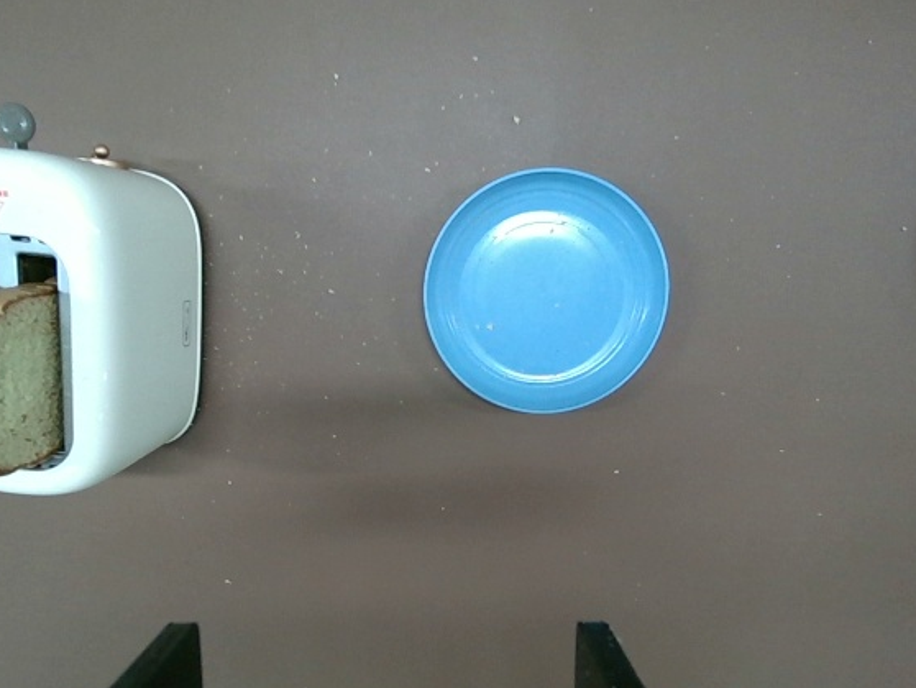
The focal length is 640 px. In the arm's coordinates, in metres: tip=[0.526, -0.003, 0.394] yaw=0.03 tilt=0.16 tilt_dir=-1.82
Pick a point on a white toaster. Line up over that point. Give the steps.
White toaster: pixel (25, 215)
Spot straight below the gripper: (439, 357)
Offset right in the image ≈ -0.244 m
Offset up in the image ≈ 0.116 m
Image right, in the arm's axes = (cos(yaw), sin(yaw)) = (cos(0.03), sin(0.03)) = (1.000, 0.030)
Image up, in the arm's axes = (-sin(yaw), cos(yaw)) = (-0.030, 1.000)
Move = offset right × image right + offset up × image up = -0.244 × (1.000, 0.030) + 0.116 × (-0.030, 1.000) = (-0.247, 0.109) m
New position = tip + move = (0.526, -0.003) + (-0.247, 0.109) = (0.279, 0.106) m
Length of the move = √((-0.247)² + 0.109²) = 0.270 m
Lined up already (within 0.02 m)? 0.270 ≥ 0.02, so no
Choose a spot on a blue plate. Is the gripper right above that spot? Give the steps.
Blue plate: pixel (547, 276)
Spot straight below the gripper: (439, 357)
Offset right in the image ≈ 0.091 m
Offset up in the image ≈ 0.064 m
Image right, in the arm's axes = (cos(yaw), sin(yaw)) = (cos(0.03), sin(0.03)) = (1.000, 0.030)
Image up, in the arm's axes = (-sin(yaw), cos(yaw)) = (-0.030, 1.000)
Move = offset right × image right + offset up × image up = 0.091 × (1.000, 0.030) + 0.064 × (-0.030, 1.000) = (0.089, 0.067) m
New position = tip + move = (0.526, -0.003) + (0.089, 0.067) = (0.615, 0.064) m
Length of the move = √(0.089² + 0.067²) = 0.111 m
Lined up (within 0.02 m)? 0.111 ≥ 0.02, so no
